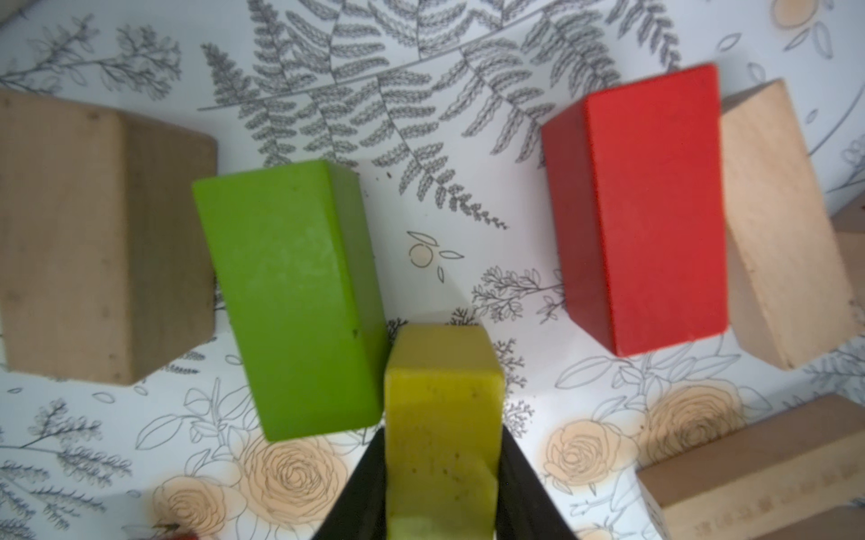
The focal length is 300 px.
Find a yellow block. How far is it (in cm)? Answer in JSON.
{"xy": [443, 397], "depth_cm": 7.2}
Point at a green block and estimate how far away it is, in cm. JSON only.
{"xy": [290, 299], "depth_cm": 6.9}
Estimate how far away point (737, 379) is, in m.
0.107
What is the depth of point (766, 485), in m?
0.100
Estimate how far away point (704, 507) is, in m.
0.101
